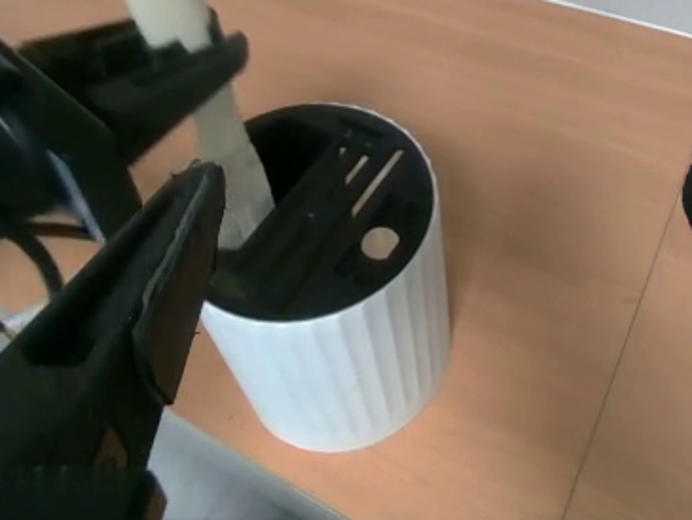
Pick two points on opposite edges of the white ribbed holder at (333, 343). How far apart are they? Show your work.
True span ≈ 14.6 cm
Endpoints: (251, 402), (442, 266)
Span in pixels = sqrt((442 - 251)^2 + (402 - 266)^2) = 234 px
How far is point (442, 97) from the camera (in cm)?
63.3
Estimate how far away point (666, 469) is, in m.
0.404
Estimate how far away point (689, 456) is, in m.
0.407
